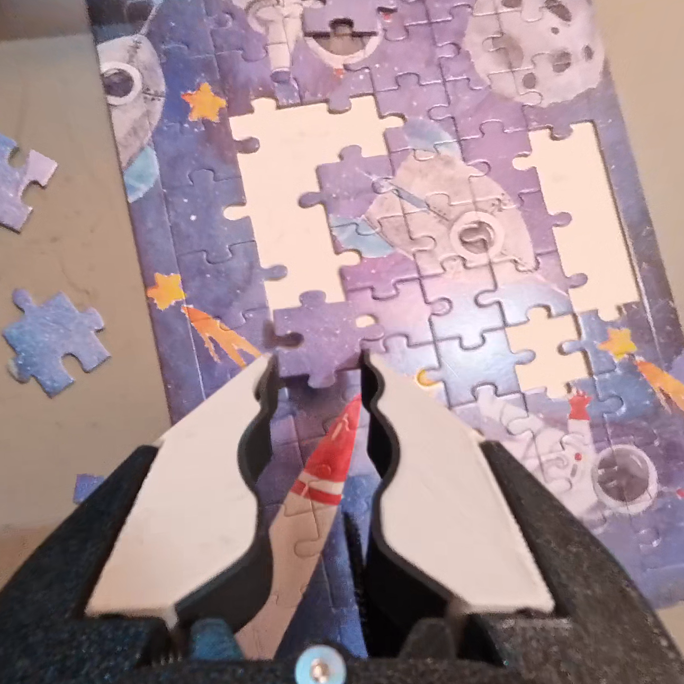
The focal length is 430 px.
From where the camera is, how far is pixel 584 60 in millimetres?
214

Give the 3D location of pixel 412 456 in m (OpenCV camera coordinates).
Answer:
(0.015, 0.025, 0.089)

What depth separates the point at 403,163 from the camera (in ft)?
0.635

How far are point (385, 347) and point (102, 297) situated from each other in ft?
0.373

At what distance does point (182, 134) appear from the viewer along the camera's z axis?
185 mm

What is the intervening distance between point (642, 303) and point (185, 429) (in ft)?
0.638

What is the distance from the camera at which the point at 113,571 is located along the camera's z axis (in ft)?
0.202

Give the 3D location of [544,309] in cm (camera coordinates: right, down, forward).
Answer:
(8.5, -1.2, 18.8)

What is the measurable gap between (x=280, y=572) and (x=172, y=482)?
94mm

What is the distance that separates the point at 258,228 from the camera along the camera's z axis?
0.593ft

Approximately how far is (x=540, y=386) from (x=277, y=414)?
0.109 m

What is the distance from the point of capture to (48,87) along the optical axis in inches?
7.19

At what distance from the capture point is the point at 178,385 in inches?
6.41

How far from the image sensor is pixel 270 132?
0.624 ft

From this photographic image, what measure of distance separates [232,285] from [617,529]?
185 millimetres

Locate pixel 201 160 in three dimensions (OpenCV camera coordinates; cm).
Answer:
(-5.8, -7.2, 18.4)

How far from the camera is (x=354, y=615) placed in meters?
0.151
